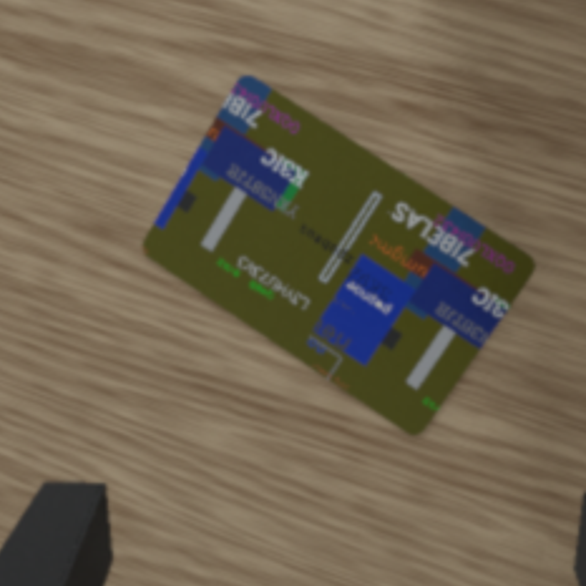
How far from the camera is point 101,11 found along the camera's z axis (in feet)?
0.764

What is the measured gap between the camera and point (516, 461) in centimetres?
22.9

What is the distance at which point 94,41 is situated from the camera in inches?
9.24

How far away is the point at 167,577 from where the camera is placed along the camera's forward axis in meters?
0.257

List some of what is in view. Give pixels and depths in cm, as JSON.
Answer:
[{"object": "card", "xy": [335, 255], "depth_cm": 22.9}]
